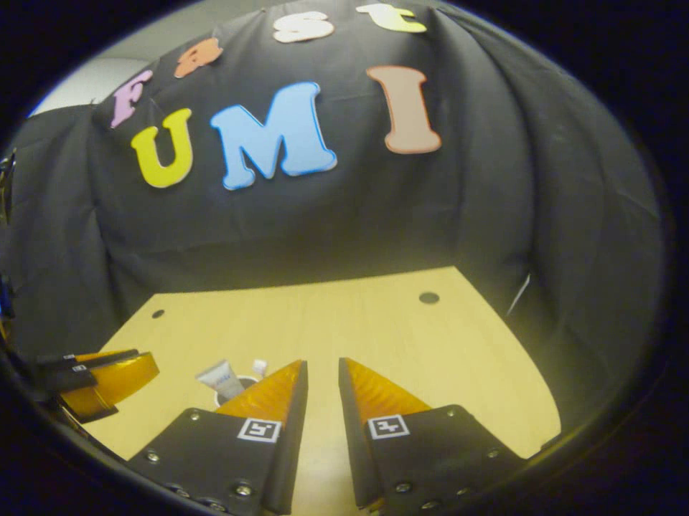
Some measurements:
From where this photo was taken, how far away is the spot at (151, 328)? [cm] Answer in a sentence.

It's 55.2 centimeters away.

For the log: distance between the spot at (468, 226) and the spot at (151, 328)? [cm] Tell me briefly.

Around 105.4 centimeters.

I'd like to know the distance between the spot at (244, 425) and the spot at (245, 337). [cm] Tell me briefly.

Somewhere around 49.4 centimeters.

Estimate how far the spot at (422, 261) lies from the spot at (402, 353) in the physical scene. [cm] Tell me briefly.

36.7 centimeters or so.

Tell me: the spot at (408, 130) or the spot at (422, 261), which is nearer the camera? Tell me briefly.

Going with the spot at (408, 130).

